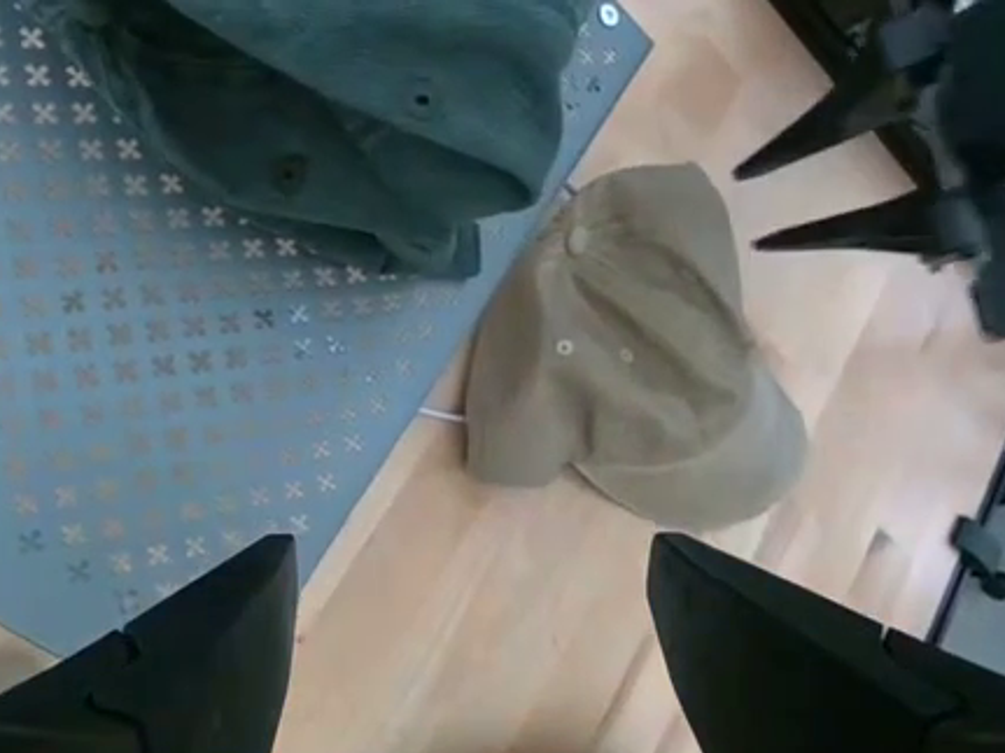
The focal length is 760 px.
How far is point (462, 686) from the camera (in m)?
0.42
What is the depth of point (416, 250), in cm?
23.9
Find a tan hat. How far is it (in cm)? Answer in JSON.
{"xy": [623, 388], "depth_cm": 39.0}
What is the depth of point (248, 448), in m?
0.25
